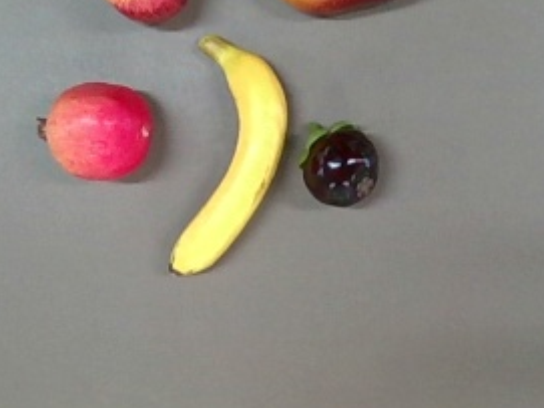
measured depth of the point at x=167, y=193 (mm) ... 655
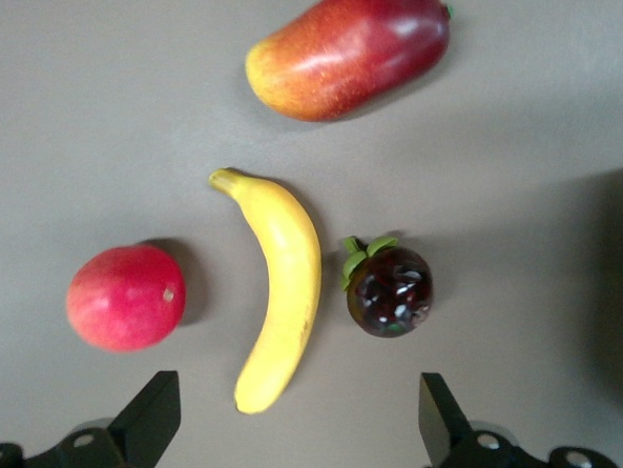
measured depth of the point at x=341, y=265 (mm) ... 308
